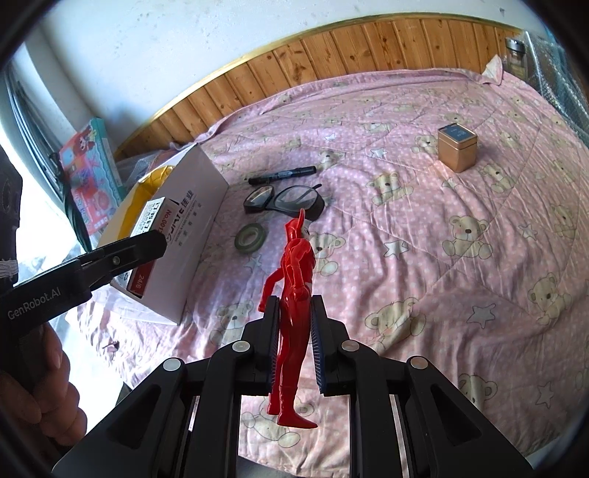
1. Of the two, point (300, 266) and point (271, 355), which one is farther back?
point (300, 266)
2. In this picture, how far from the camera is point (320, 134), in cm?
about 42.5 centimeters
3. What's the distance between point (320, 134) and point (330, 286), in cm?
about 33.2 centimeters
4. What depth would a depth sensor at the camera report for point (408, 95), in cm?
about 42.2 centimeters
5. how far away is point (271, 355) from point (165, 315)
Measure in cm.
about 25.3 centimeters
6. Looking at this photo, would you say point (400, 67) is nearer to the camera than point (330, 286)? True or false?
false
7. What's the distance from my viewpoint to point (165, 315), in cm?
about 26.1 centimeters
